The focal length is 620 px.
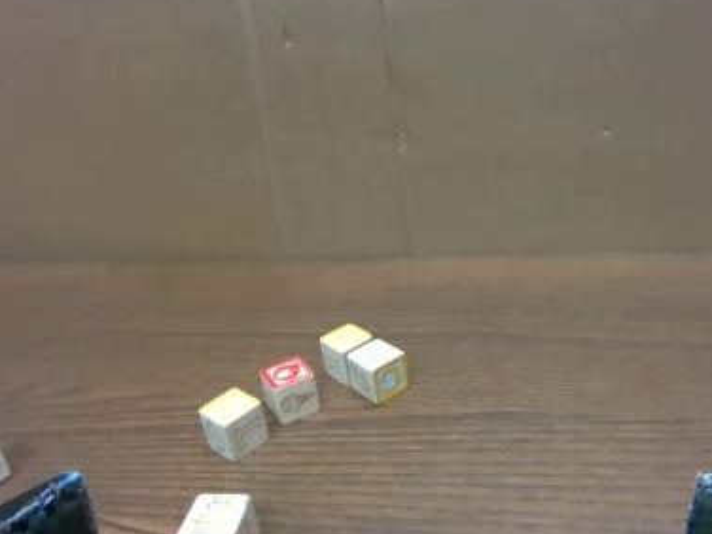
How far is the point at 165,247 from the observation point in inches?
29.90

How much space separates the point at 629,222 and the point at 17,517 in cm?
59.1

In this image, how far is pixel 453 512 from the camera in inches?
12.88

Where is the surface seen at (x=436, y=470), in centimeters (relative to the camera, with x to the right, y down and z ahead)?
(4.8, 12.0, 35.8)

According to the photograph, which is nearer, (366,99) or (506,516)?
(506,516)

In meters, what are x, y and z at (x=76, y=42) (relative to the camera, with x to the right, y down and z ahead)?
(-0.300, -0.242, 0.680)

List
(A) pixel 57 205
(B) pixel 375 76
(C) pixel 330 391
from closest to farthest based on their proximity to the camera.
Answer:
1. (C) pixel 330 391
2. (B) pixel 375 76
3. (A) pixel 57 205

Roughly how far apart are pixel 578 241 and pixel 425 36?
0.806 ft

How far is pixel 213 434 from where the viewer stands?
0.40 meters

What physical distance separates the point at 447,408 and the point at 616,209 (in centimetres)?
29.2

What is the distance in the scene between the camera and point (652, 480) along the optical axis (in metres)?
0.32

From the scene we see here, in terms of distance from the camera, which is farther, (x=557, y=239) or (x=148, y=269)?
(x=148, y=269)

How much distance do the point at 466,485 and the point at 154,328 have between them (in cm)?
36.0

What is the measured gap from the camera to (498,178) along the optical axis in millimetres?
600

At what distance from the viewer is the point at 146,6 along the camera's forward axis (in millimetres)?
636

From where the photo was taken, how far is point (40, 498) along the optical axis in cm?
8.4

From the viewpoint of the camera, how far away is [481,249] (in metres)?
0.64

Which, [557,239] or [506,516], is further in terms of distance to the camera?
[557,239]

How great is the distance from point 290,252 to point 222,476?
35.4 centimetres

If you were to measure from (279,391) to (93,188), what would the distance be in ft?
1.54

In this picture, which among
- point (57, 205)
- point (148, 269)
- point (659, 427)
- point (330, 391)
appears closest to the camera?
point (659, 427)

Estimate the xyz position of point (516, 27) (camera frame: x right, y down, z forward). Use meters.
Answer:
(0.142, -0.212, 0.540)

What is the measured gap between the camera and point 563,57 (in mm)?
538
